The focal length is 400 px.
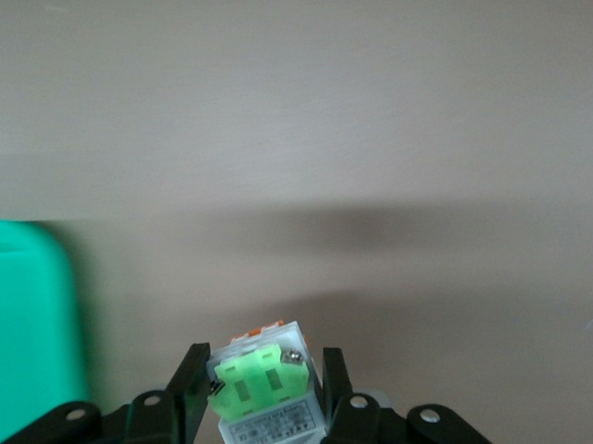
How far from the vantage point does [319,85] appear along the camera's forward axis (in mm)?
238

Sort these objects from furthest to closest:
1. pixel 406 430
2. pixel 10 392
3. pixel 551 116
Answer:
pixel 10 392 → pixel 551 116 → pixel 406 430

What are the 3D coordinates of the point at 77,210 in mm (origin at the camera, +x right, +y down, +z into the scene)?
(-145, -7, 259)

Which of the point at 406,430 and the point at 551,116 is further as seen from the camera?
the point at 551,116

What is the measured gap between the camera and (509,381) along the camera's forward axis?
0.26 meters

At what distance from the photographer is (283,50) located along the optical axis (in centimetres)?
23.6

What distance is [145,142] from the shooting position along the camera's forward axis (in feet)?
0.82

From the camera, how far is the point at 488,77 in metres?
0.23

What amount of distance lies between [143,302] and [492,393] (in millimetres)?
238

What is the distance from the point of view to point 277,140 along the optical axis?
24.4 centimetres

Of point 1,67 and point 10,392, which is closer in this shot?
point 1,67

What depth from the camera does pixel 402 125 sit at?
0.24 m

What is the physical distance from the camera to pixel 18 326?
273 millimetres

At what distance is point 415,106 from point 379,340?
0.15 meters

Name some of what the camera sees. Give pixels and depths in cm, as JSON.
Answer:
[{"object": "green tray", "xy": [11, 315], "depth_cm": 27.2}]

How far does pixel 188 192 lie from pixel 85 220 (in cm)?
7.4

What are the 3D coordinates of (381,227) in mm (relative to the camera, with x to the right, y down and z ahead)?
(53, 3, 248)

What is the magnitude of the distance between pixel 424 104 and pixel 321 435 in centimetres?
18.6
